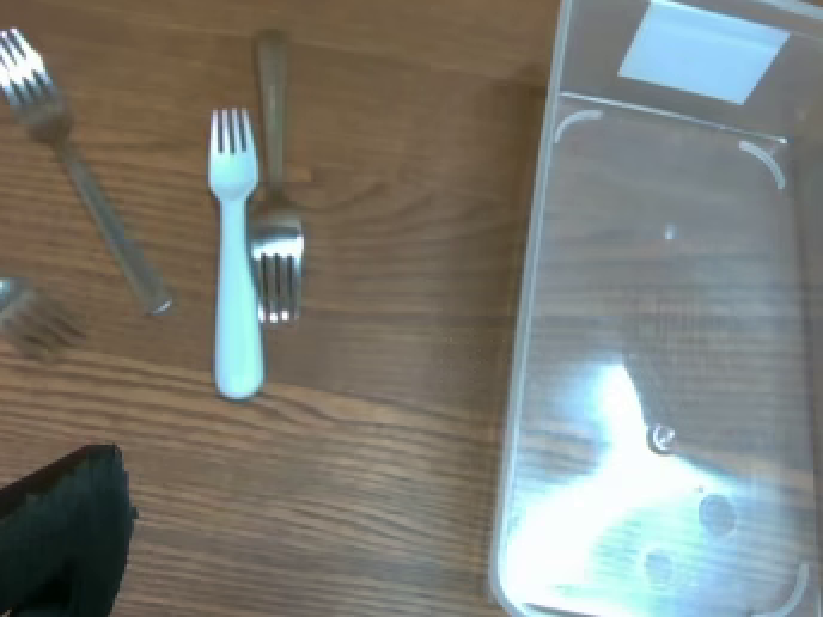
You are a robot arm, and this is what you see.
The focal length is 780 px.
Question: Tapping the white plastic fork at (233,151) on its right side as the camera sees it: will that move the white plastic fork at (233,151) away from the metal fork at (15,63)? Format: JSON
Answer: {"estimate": "no"}

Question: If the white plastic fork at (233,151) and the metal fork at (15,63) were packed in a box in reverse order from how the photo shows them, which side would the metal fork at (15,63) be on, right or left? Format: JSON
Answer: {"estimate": "right"}

